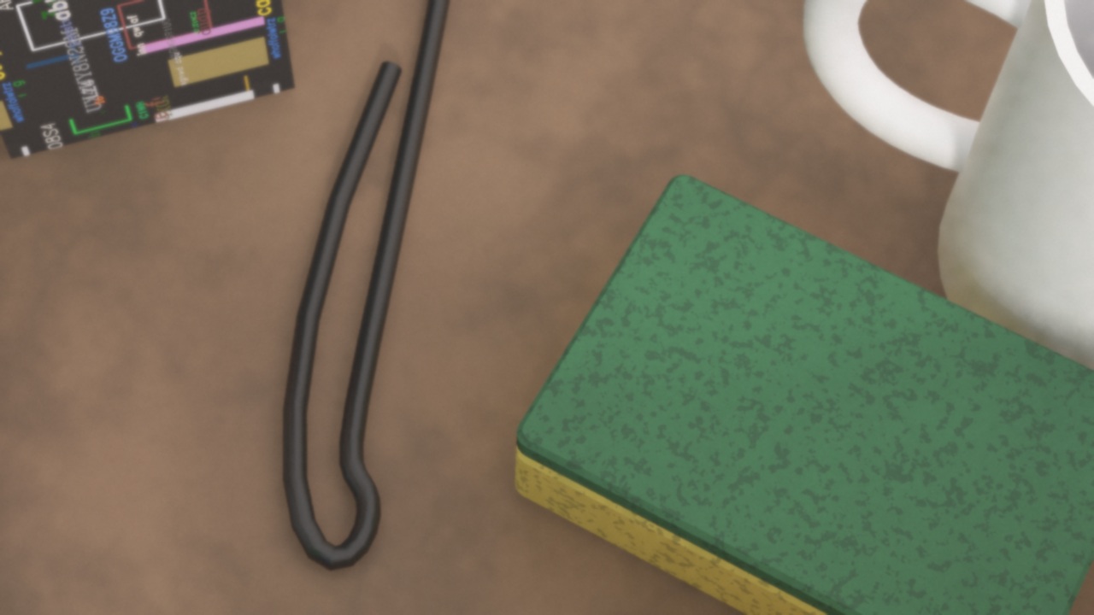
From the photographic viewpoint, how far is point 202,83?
386 millimetres

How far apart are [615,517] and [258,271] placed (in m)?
0.087

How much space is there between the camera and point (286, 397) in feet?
1.191

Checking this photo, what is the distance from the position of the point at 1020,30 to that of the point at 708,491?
0.092 meters

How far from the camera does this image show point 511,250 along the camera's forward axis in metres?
0.383

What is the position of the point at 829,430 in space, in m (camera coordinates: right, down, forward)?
(0.048, 0.021, 0.340)

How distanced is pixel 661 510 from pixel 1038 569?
6.3 centimetres

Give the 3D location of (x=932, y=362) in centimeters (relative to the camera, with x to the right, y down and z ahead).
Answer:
(6.7, 1.0, 34.6)

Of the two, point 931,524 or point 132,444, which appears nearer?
point 931,524

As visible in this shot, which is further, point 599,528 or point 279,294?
point 279,294

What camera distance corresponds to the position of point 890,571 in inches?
12.92

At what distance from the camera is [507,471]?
0.362m

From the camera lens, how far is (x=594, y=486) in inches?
13.24

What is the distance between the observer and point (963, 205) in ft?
1.195

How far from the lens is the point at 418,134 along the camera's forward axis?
39.0 centimetres

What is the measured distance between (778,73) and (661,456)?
0.102m

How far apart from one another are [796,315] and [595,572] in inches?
2.28

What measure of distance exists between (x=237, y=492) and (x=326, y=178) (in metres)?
0.067

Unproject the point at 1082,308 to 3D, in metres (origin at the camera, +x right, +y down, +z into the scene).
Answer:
(0.092, 0.000, 0.341)

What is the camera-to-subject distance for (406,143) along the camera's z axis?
38.8cm
